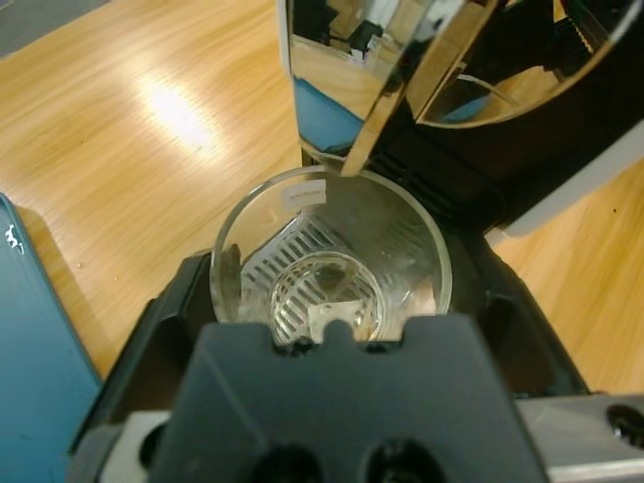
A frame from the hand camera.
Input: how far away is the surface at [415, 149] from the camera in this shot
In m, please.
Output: That's 0.087 m.
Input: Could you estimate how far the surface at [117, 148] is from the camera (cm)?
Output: Close to 22.9 cm.
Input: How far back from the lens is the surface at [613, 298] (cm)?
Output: Approximately 21.0 cm.
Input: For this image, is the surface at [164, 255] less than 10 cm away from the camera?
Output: nope
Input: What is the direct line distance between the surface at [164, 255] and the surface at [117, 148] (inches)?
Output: 4.0 in or so.
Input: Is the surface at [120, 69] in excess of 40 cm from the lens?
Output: nope
